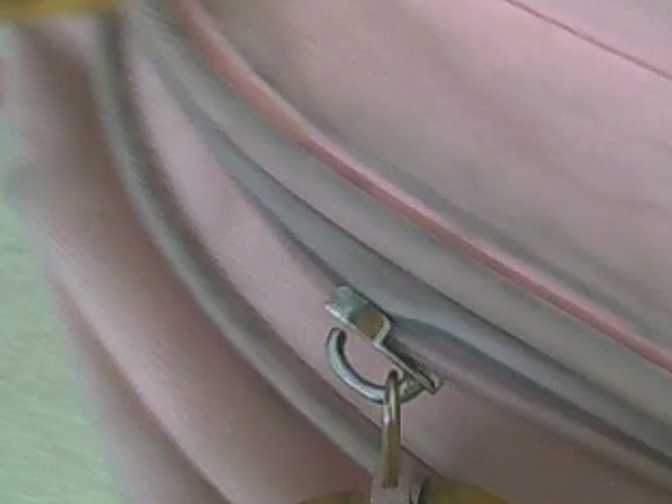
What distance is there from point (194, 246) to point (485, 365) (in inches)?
1.97

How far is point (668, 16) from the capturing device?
0.292 ft

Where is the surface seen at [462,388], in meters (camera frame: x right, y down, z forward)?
(0.015, 0.016, 0.101)

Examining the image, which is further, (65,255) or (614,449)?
(65,255)

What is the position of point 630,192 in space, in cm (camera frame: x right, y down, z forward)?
(3.3, -0.7, 9.2)

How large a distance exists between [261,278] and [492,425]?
0.041 metres

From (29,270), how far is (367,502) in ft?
0.431

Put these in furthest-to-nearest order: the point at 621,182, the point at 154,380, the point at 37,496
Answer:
the point at 37,496 → the point at 154,380 → the point at 621,182

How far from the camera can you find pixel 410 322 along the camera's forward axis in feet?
0.343

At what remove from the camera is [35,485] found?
192mm

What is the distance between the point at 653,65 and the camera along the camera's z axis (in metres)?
0.091

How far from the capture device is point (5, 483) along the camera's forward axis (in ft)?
0.638

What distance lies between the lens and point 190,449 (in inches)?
5.01

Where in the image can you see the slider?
(360, 341)

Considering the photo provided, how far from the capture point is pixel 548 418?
0.096 metres

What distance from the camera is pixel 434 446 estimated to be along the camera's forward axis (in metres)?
0.103

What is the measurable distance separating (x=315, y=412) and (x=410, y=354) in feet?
0.062

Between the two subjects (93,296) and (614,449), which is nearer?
(614,449)
